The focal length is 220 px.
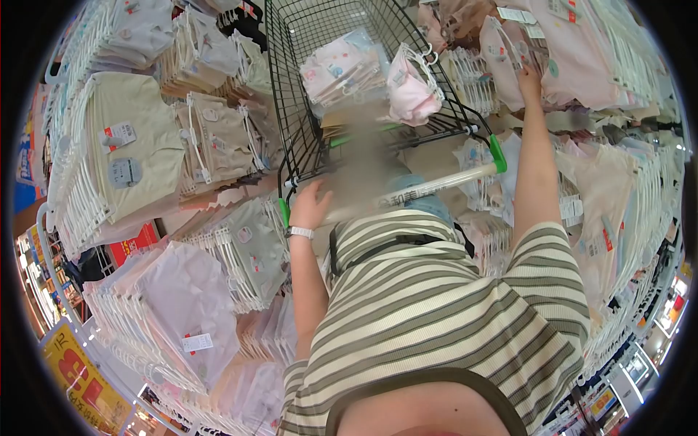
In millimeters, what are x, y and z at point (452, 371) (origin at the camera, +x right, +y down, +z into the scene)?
(78, 130, 137)

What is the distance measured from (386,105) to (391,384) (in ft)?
2.356

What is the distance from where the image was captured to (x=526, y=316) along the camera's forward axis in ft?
0.448

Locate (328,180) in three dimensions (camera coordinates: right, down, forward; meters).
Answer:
(-0.158, -0.176, 1.236)

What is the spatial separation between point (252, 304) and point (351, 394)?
21.40 inches

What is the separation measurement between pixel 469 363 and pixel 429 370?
0.035 m

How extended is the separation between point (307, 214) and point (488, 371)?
395 mm

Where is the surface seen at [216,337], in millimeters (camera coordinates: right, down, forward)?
(-330, 293, 387)

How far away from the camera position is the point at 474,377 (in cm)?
12.3

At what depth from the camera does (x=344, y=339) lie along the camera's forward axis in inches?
8.55

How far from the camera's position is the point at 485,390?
110mm

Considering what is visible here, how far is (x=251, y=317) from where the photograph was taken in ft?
2.463

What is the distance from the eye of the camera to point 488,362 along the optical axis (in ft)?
0.418

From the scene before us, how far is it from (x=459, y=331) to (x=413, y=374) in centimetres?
5.5

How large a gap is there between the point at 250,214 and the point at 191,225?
0.796 ft

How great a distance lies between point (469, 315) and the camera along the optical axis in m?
0.174

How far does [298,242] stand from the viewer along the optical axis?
1.360 ft

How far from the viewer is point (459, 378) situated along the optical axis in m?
0.129
